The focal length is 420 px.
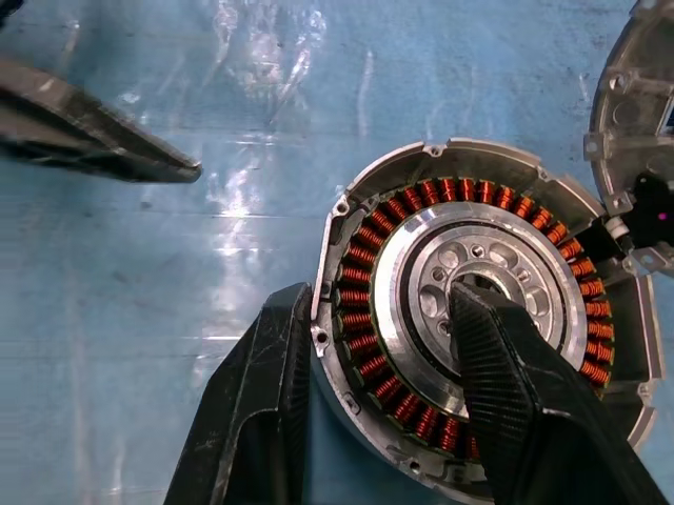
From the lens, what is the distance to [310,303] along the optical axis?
0.10 metres

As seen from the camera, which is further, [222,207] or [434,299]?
[222,207]

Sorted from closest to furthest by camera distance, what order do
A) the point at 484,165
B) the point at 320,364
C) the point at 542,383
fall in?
the point at 542,383 → the point at 320,364 → the point at 484,165

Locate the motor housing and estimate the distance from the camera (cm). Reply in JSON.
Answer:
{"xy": [348, 226], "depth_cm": 11.0}

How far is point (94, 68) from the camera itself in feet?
0.48

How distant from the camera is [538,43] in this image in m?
0.19

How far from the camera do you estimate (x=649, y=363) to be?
0.321ft

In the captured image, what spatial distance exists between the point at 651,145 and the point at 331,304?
85 mm

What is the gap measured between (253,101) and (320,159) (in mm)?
33

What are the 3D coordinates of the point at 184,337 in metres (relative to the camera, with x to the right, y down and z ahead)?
(-0.042, 0.024, 0.118)

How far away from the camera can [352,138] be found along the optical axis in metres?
0.15

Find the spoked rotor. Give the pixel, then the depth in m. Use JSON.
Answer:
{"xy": [416, 263], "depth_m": 0.103}

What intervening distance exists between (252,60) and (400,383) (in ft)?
0.42

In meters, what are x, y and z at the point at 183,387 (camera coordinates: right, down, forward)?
(-0.041, 0.037, 0.114)

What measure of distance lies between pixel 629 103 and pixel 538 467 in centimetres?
8.9

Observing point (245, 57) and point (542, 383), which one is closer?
point (542, 383)

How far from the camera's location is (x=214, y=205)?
13.4 centimetres

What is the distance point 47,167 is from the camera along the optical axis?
0.422 ft

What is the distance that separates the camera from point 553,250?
107 mm
